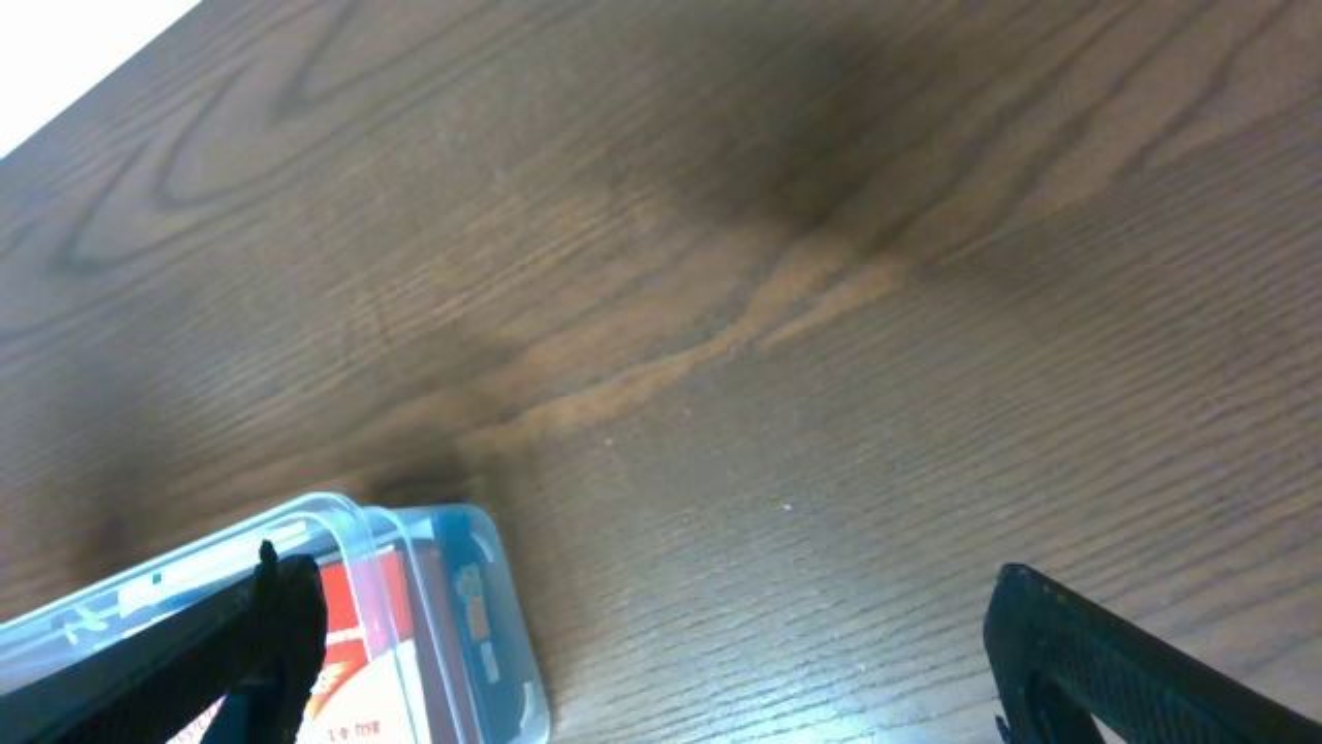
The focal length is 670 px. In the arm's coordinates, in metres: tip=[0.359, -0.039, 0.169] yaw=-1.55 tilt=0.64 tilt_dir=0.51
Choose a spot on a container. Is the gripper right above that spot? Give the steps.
Container: at (428, 678)
Where the gripper would land: (808, 514)
Offset right in the image ≈ -0.132 m
Offset up in the image ≈ -0.060 m
Image right, in the arm's axes = (cos(yaw), sin(yaw)) = (cos(-1.55), sin(-1.55)) = (0.021, -1.000)
Image up, in the arm's axes = (-sin(yaw), cos(yaw)) = (1.000, 0.021)
Move = offset right × image right + offset up × image up = -0.132 × (0.021, -1.000) + (-0.060) × (1.000, 0.021) = (-0.063, 0.131) m
Target = tip + move = (0.359, -0.039) + (-0.063, 0.131) = (0.296, 0.092) m
Length of the move = √((-0.063)² + 0.131²) = 0.145 m
Lined up (within 0.02 m)? 0.145 ≥ 0.02, so no
